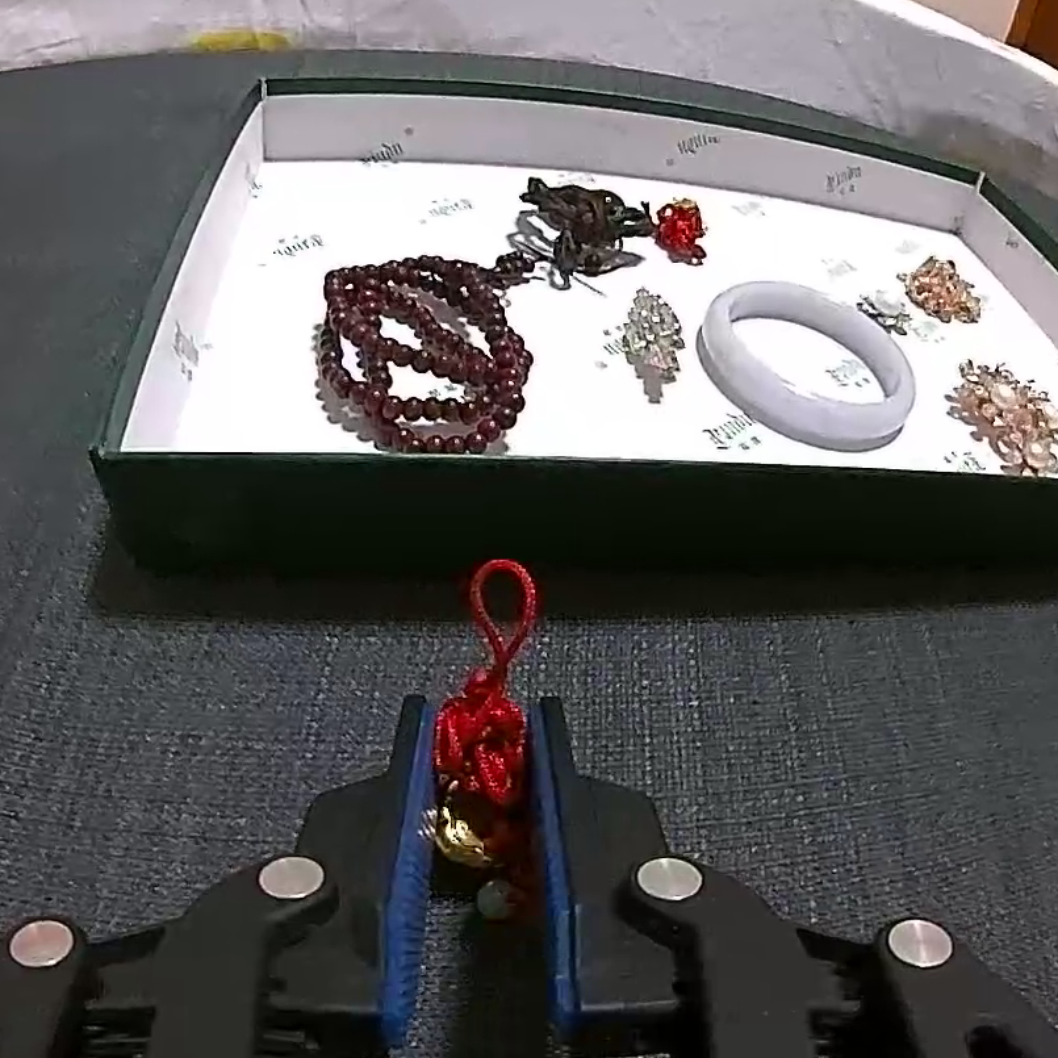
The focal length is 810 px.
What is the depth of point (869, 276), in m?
0.28
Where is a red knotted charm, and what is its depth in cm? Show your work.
Pixel: (480, 734)
Opposite edges: (434, 726), (525, 729)
Span in pixels = sqrt((525 - 434)^2 + (729 - 726)^2) = 91 px
Actual span: about 1.3 cm
Distance = focal length * actual span / span in pixels = 810 * 1.3 / 91 = 11.6 cm
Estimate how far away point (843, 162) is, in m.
0.30
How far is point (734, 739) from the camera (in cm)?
14.7
